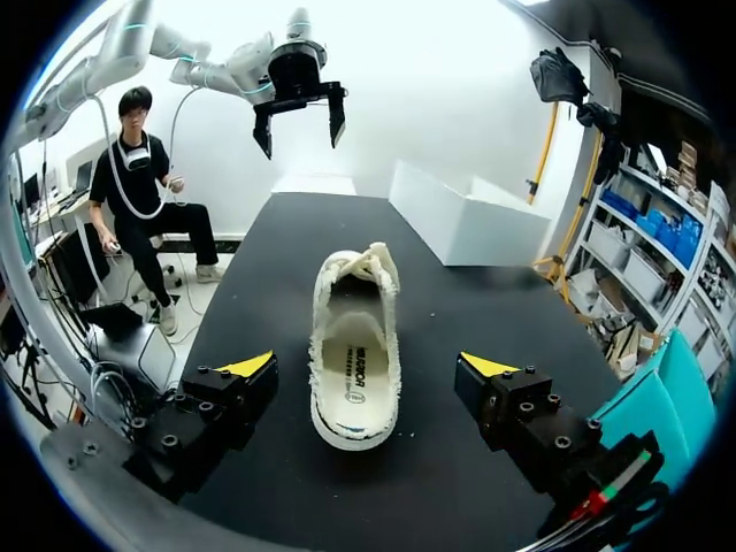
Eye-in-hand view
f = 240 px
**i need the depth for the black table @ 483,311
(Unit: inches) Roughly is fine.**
Roughly 14 in.

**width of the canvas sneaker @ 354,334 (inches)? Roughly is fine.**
That'd be about 3 in.

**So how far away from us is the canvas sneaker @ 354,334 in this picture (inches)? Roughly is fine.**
About 9 in from the camera.

